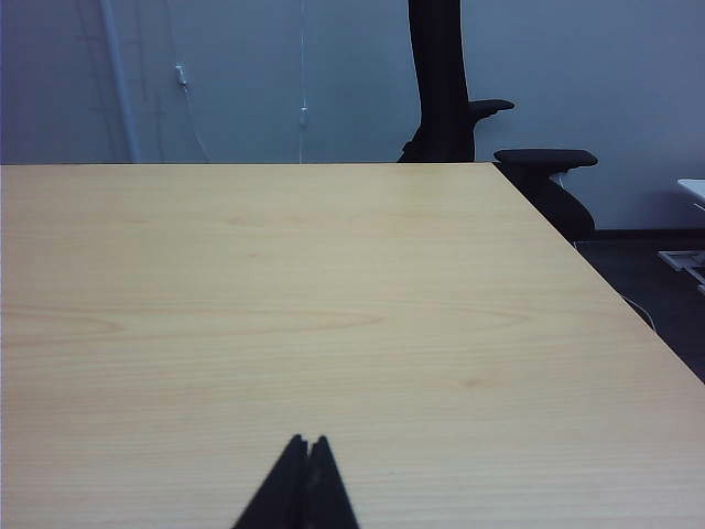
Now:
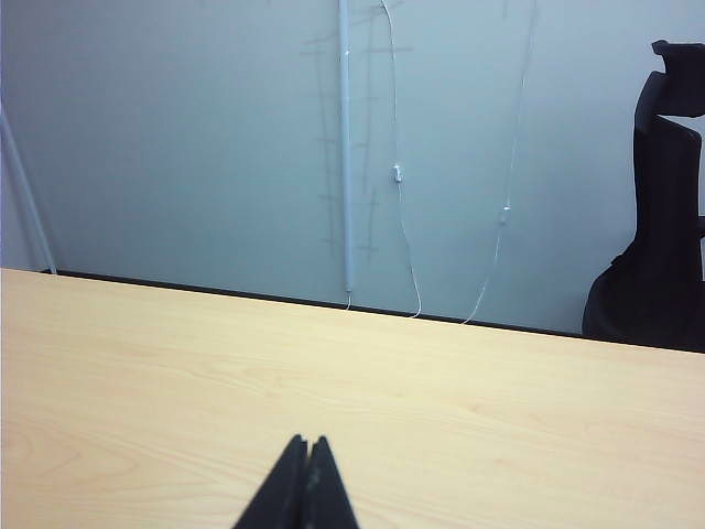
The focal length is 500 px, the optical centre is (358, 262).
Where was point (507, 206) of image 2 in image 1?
[304, 107]
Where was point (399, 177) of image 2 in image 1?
[183, 80]
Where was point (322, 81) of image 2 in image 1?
out of view
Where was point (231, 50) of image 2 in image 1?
out of view
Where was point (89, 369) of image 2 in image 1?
out of view
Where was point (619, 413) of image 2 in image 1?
[382, 209]
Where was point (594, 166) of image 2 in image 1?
[380, 62]
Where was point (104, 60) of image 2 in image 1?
out of view
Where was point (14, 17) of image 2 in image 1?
out of view
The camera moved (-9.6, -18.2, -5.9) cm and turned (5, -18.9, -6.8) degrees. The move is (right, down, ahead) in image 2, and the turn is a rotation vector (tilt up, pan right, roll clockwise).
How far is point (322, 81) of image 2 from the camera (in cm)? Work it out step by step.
Match in image 1: out of view, so can't triangulate
Depth by eye ≈ 195.2 cm
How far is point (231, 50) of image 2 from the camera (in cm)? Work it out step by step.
Match in image 1: out of view, so can't triangulate
Depth by eye ≈ 198.9 cm
